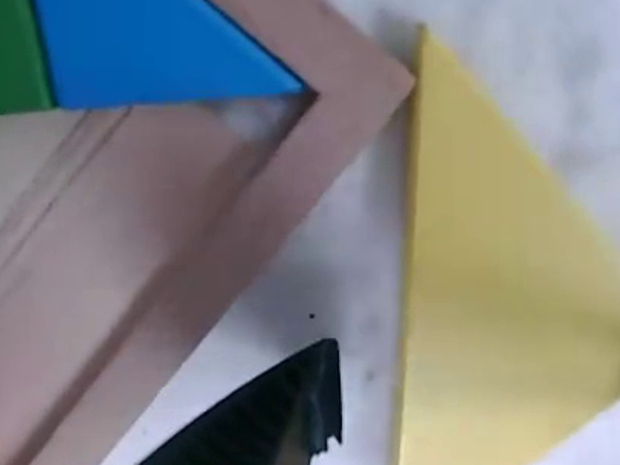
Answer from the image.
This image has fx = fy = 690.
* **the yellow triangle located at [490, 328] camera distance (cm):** 13.3
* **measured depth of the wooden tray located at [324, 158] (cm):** 11.8
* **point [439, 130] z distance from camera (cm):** 12.1
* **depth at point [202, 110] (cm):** 11.8
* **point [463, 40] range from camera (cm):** 12.2
